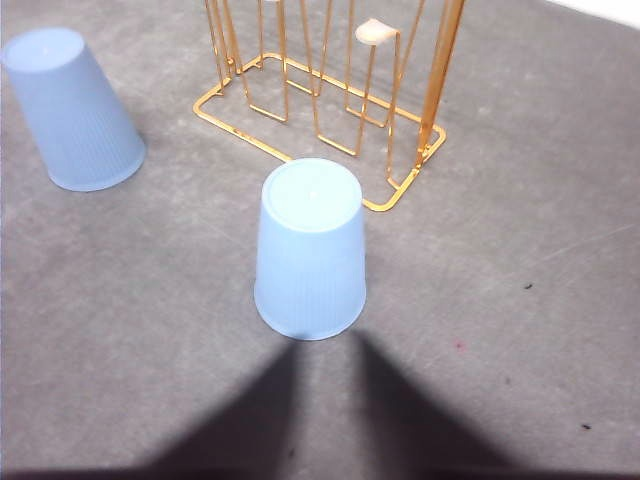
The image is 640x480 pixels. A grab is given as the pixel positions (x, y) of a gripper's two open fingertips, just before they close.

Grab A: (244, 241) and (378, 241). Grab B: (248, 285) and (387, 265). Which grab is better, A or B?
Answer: A

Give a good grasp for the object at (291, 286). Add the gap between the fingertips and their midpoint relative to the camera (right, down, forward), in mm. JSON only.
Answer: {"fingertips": [[243, 236], [379, 239]], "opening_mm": 82, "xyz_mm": [-10, -1, 274]}

